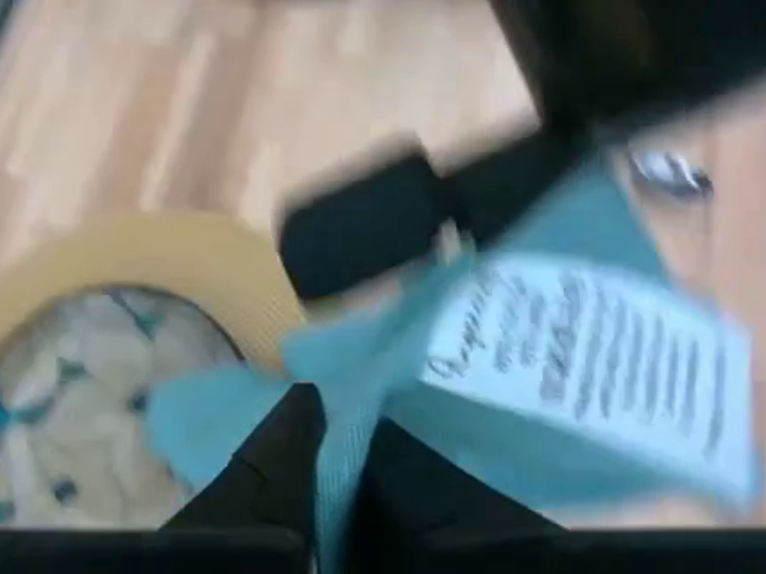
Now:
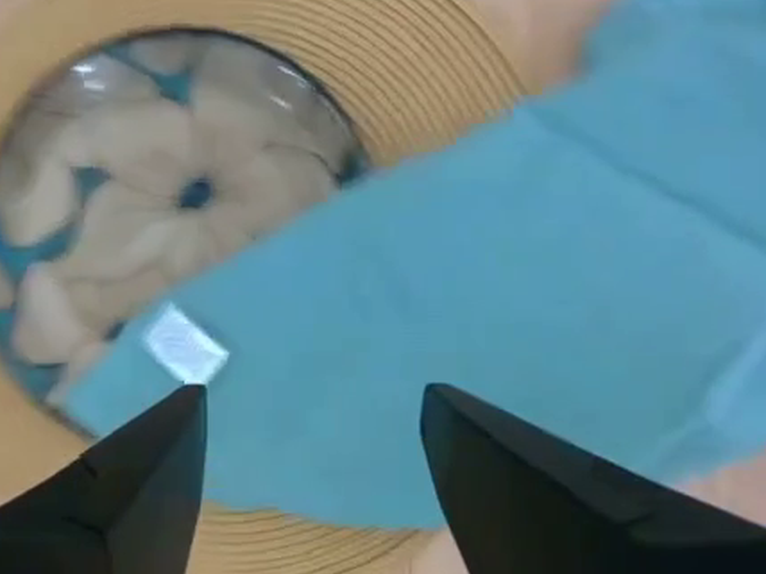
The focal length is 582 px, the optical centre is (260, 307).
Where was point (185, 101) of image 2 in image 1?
[151, 335]
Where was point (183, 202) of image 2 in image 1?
[132, 405]
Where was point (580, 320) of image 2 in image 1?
hidden
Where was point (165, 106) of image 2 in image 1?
[138, 335]
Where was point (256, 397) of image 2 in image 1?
hidden
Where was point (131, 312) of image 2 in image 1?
[76, 475]
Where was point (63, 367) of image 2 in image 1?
[16, 506]
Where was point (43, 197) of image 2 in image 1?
[36, 378]
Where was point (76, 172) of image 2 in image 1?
[63, 365]
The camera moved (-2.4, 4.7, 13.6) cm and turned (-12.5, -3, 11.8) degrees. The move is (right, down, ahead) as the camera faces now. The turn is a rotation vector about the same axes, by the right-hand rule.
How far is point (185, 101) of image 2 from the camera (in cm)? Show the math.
Match in image 1: (151, 335)
Lens distortion: small
Without the rotation = (151, 335) rotated by (12.5, 3, -11.8) degrees = (176, 227)
Disparity in y = 227 − 101 = 126 px
Pixels from centre = 227 − 307 = -80 px
Depth = (focal length × move down − pixels from centre × move ahead) / disparity = (582 × 4.7 − (-80) × 13.6) / 126 = (2735.4 − (-1088)) / 126 = 3823.4 / 126 = 30.3 cm
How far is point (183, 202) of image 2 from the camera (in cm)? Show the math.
Match in image 1: (132, 405)
Lens distortion: small
Without the rotation = (132, 405) rotated by (12.5, 3, -11.8) degrees = (175, 298)
Disparity in y = 298 − 202 = 96 px
Pixels from centre = 298 − 307 = -9 px
Depth = (focal length × move down − pixels from centre × move ahead) / disparity = (582 × 4.7 − (-9) × 13.6) / 96 = (2735.4 − (-122.4)) / 96 = 2857.8 / 96 = 29.8 cm
